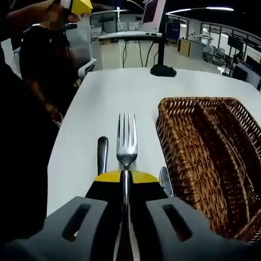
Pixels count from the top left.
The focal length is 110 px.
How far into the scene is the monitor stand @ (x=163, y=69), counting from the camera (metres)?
0.367 metres
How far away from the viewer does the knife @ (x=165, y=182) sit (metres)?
0.149 metres
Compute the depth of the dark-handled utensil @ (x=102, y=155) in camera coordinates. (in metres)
0.177 metres
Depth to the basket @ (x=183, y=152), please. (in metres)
0.125 metres
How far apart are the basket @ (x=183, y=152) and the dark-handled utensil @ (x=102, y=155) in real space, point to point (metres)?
0.119 metres
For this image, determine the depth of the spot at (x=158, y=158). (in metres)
0.177 metres
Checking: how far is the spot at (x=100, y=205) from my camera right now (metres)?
0.059 metres
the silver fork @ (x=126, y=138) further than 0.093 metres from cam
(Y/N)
Y
